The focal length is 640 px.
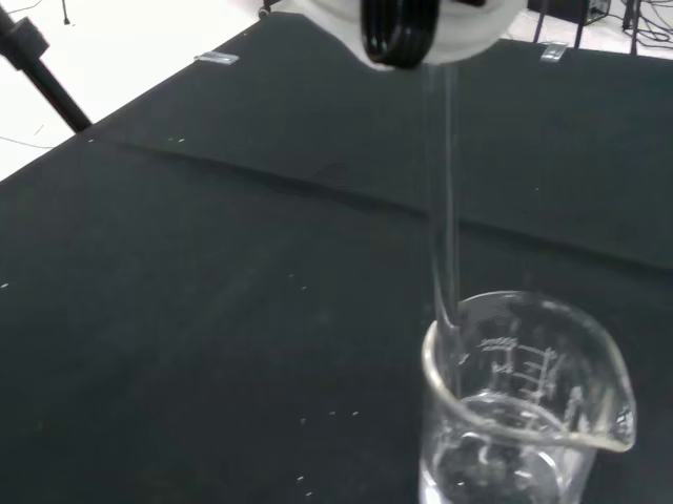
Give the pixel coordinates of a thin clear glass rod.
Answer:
(445, 226)

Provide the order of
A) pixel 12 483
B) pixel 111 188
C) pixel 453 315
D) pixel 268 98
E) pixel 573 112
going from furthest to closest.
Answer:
pixel 268 98
pixel 573 112
pixel 111 188
pixel 12 483
pixel 453 315

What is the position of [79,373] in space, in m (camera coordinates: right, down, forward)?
(-0.143, 0.067, 0.357)

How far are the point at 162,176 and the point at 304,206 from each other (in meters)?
0.12

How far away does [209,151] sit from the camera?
53.9 cm

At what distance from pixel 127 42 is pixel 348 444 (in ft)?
9.50

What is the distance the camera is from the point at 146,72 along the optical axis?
259.1 centimetres

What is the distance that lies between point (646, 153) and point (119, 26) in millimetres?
2975

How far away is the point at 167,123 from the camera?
0.58m

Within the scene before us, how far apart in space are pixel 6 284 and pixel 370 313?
0.781ft

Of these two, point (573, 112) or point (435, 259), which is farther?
point (573, 112)

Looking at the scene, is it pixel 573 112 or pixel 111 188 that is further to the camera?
pixel 573 112

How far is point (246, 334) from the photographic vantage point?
14.65 inches

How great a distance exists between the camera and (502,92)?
592mm

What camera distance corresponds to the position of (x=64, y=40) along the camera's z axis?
2.93 meters

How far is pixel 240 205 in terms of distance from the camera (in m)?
0.48

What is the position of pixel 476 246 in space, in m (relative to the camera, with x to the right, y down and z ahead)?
(0.090, -0.005, 0.422)

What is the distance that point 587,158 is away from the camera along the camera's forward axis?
1.635 feet
